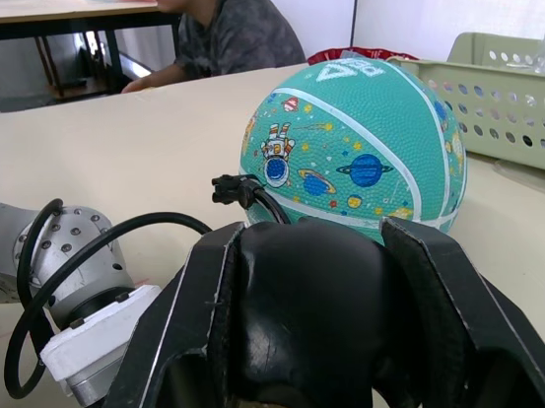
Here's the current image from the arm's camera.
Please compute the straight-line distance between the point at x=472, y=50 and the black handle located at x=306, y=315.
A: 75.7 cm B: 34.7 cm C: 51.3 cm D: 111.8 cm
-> A
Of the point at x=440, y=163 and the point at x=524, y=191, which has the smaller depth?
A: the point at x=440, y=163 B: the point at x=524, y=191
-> A
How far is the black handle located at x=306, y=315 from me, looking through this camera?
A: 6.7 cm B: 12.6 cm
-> A
